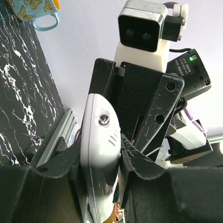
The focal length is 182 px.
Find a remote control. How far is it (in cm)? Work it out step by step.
Position in the image: (97, 139)
Edge pixels: (80, 157), (118, 159)
Size in the image = √((118 − 80)² + (159 − 157)²) = 38 px
Physical size ≈ 1.9 cm
Distance = focal length × physical size ÷ size in the image = 182 × 1.9 ÷ 38 = 9.1 cm
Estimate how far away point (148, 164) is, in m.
0.082
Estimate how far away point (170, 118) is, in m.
0.186
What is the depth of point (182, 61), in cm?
24.2
